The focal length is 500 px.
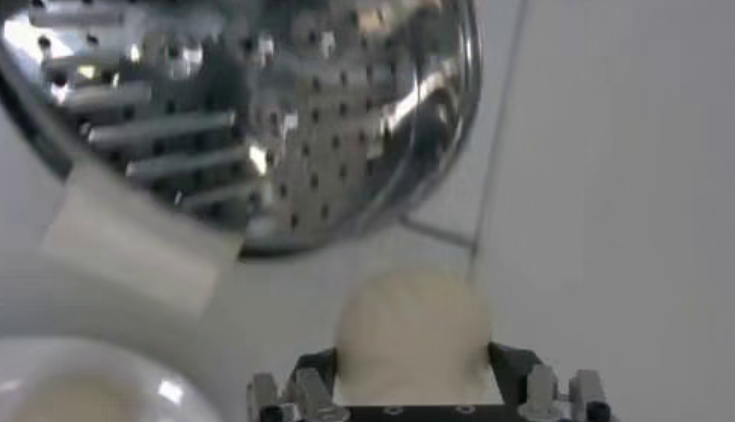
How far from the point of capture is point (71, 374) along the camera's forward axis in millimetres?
373

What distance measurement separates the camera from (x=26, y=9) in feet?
0.945

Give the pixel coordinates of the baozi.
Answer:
[412, 332]

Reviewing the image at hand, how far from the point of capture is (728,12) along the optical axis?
1.519 ft

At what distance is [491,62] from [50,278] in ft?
1.876

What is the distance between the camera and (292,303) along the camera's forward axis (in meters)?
0.487

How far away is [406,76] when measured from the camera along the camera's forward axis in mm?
392

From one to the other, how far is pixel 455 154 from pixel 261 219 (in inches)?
5.52

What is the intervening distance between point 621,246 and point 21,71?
1.515ft

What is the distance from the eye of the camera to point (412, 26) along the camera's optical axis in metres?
0.393

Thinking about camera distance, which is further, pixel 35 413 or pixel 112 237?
pixel 35 413

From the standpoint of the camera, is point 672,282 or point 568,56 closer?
point 672,282

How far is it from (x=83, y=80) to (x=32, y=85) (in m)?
0.029

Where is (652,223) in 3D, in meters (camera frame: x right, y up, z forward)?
(0.257, -0.011, 0.434)

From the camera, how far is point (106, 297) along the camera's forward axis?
0.411 metres

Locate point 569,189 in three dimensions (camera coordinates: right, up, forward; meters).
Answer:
(0.221, 0.024, 0.535)

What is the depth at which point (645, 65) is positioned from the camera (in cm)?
52.0

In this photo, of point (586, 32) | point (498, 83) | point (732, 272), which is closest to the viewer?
point (732, 272)
